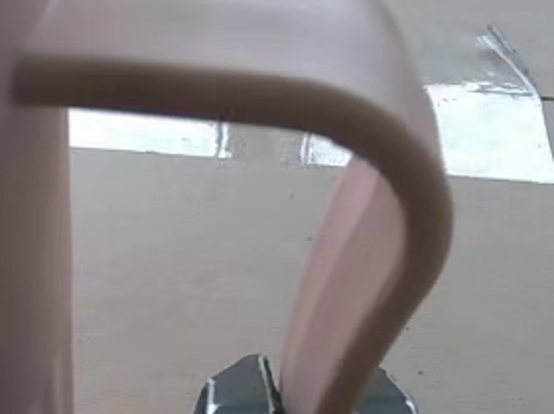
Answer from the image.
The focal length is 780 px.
**I need to know if pixel x=521, y=312 is closer than 30 centimeters to the camera.**
yes

**Depth to pixel x=156, y=113, please. No need to be exact.**
6 centimeters

**distance from camera to pixel x=127, y=363? No need to be exact.**
13 centimeters

**Where along the depth axis is pixel x=180, y=207, counting from the camera? No need to be exact.**
16 centimeters

**What's the depth to pixel x=501, y=204? No need to be exact.**
17 centimeters

